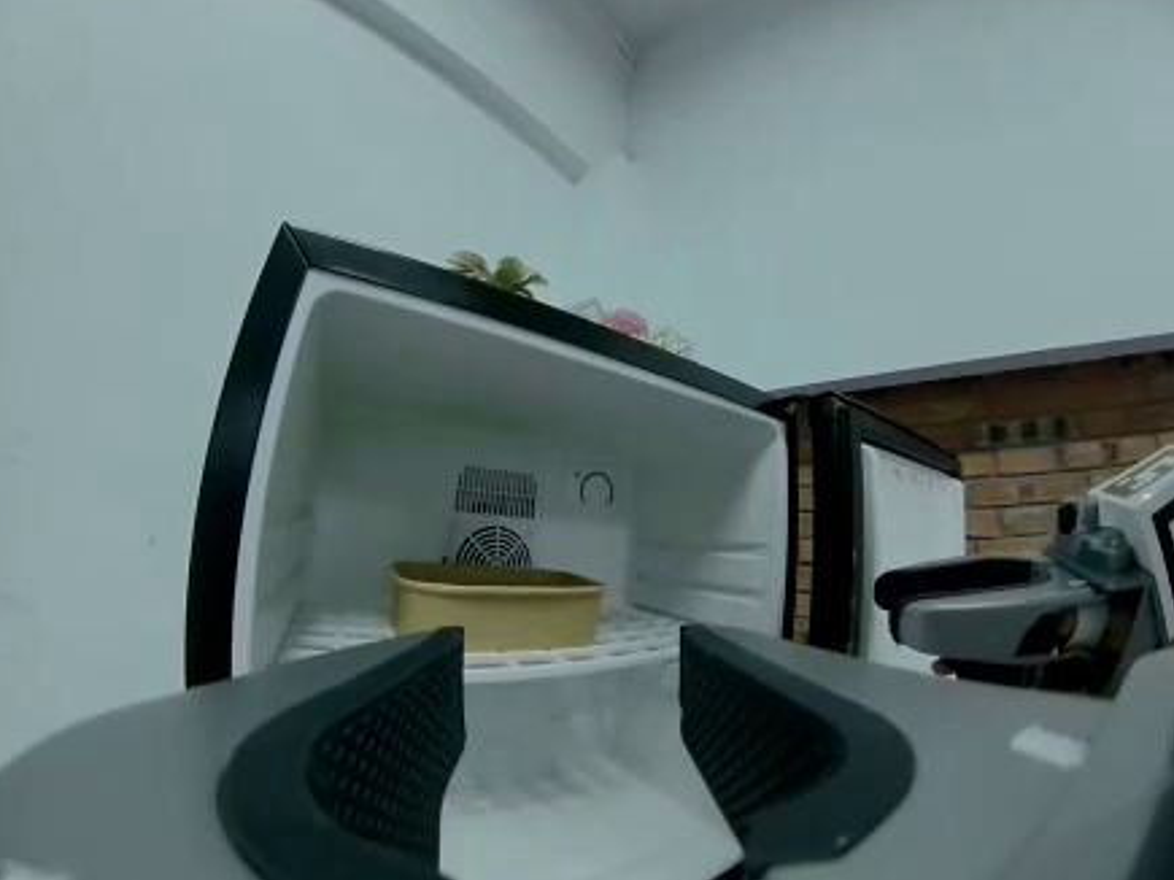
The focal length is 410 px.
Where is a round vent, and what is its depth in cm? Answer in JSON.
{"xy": [495, 549], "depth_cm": 39.3}
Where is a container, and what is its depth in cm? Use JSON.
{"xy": [495, 603], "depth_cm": 26.2}
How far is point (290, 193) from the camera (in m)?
0.536
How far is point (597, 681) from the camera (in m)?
0.430
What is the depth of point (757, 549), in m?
0.339
